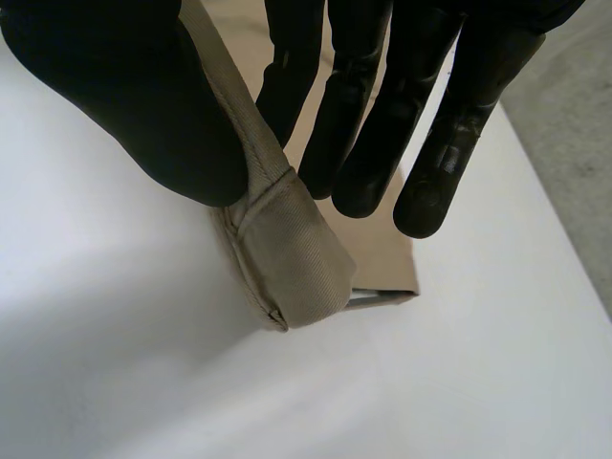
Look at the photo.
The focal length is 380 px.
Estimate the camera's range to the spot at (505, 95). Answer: 0.728 meters
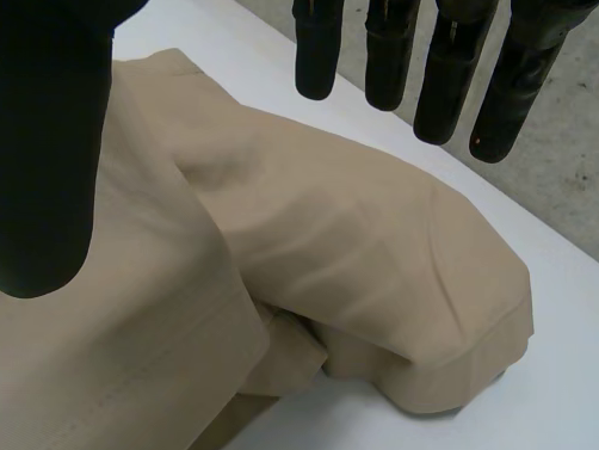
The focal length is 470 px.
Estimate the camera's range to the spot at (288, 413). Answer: 0.217 meters
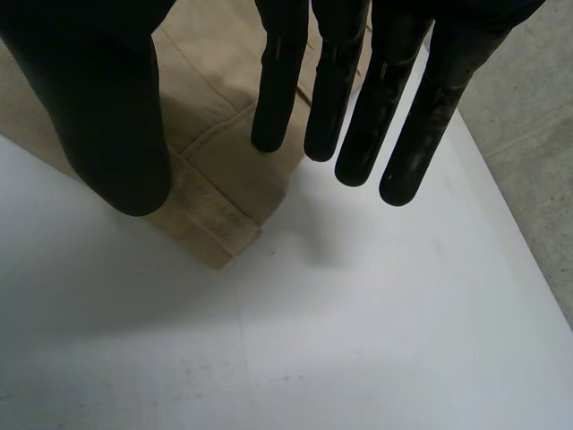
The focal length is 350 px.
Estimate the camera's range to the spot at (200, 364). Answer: 0.113 meters
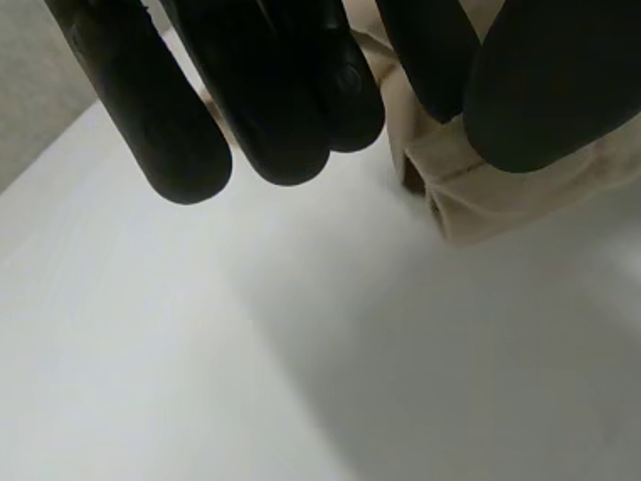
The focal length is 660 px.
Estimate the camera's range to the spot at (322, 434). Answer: 0.193 meters
